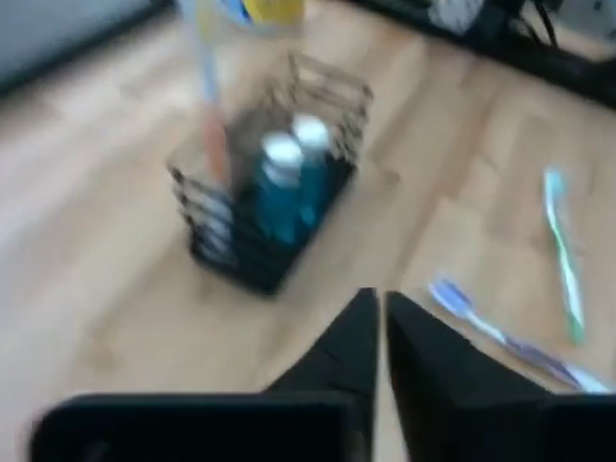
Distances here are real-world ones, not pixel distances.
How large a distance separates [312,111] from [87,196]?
0.235 metres

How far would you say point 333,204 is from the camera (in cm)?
37.2

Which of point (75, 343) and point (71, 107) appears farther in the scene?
point (71, 107)

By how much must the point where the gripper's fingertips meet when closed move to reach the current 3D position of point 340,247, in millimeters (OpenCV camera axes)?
(9, -6, 247)

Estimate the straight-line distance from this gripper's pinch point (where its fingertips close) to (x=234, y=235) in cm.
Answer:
21.3

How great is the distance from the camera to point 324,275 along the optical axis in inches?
13.27

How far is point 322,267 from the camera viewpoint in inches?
13.44

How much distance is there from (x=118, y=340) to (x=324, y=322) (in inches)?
5.64

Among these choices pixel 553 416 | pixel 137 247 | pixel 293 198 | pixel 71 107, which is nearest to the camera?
pixel 553 416

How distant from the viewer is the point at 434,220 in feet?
1.245

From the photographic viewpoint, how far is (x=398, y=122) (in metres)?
0.459

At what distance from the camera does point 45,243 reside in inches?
13.26

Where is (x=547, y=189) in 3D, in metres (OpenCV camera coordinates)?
(0.249, -0.043, 0.411)

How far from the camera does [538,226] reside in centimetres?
38.3

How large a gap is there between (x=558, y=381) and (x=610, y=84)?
1.421 ft

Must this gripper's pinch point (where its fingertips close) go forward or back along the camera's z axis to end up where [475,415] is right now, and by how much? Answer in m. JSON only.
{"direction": "back", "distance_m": 0.058}

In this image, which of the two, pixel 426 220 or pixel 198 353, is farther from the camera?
pixel 426 220

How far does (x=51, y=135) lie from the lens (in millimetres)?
404

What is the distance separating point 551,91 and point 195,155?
458 mm

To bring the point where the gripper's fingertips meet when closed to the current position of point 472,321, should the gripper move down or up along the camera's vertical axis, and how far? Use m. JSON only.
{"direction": "down", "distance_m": 0.052}

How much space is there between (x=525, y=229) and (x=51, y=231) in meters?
0.411

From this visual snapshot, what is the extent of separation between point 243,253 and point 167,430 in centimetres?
27.9

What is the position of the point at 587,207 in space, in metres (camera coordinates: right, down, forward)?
(0.288, -0.025, 0.403)

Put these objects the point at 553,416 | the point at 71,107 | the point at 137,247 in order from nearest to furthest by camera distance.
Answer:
the point at 553,416 < the point at 137,247 < the point at 71,107

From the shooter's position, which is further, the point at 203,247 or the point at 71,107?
the point at 71,107

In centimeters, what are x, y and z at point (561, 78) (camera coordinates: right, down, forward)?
(33.7, -20.3, 52.4)

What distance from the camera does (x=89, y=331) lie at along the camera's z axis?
29.8cm
